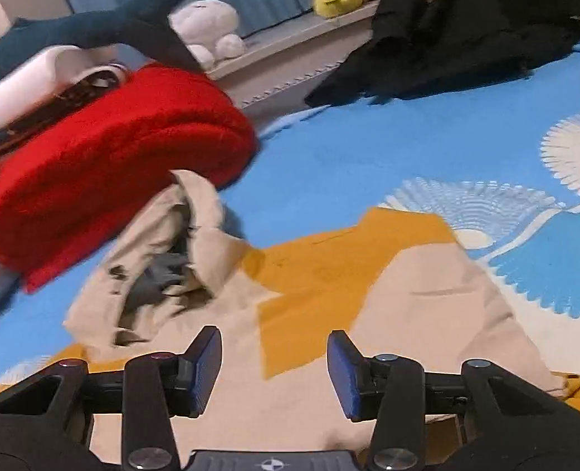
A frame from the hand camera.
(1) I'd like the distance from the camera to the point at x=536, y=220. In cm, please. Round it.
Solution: 36
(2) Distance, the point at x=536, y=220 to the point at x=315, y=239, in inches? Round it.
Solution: 9
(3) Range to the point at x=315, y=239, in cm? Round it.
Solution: 46
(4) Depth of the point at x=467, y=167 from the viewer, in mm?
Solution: 479
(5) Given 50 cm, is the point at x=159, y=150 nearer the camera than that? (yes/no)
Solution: no
